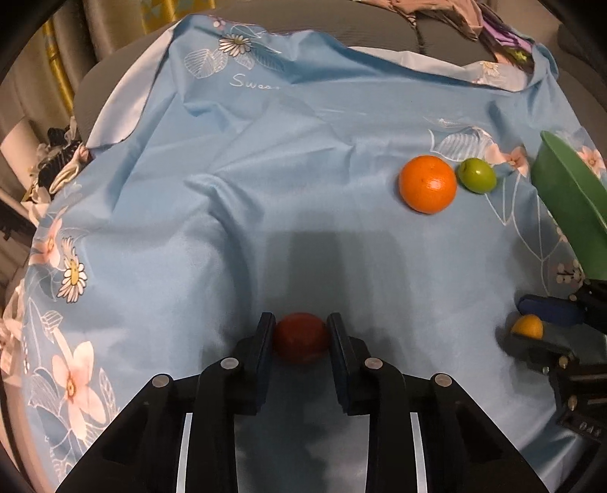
Point (450, 308) nearer to the lens than the red tomato at pixel (301, 338)? Return a boolean. -> false
Which lies at a shorter distance from the camera: the blue flowered cloth at pixel (228, 190) or point (172, 233)? -> In this photo, of the blue flowered cloth at pixel (228, 190) and point (172, 233), the one closer to the camera is point (172, 233).
Find the depth of point (401, 366). Report lengths in centimeters. -> The distance from the camera to point (401, 366) is 11.2 cm.
Checking: how far is point (344, 278) from point (401, 366)? Report lengths in centimeters. -> Point (344, 278) and point (401, 366) sit about 6.4 cm from each other.
From the camera's point of view, is point (332, 294) more than 6 cm away? Return a boolean. -> true
Between point (148, 258) and point (370, 197), which is at greater depth? -> Between point (148, 258) and point (370, 197), the greater distance from the camera belongs to point (370, 197).
